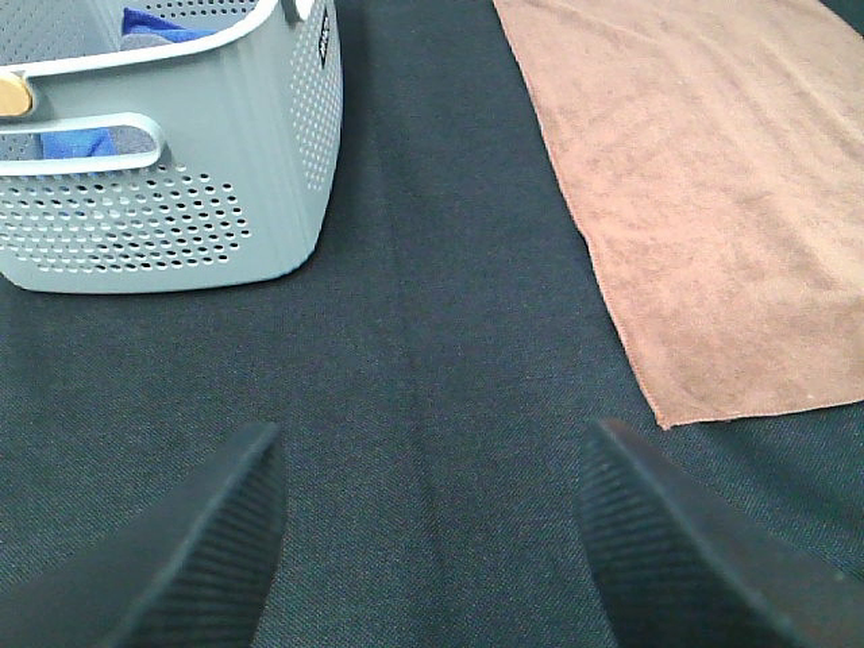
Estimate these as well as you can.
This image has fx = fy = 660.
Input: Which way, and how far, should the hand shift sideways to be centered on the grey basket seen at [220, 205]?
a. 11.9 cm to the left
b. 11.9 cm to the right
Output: a.
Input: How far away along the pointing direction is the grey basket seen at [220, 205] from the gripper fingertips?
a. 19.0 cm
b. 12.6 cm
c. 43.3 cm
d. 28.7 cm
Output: d.
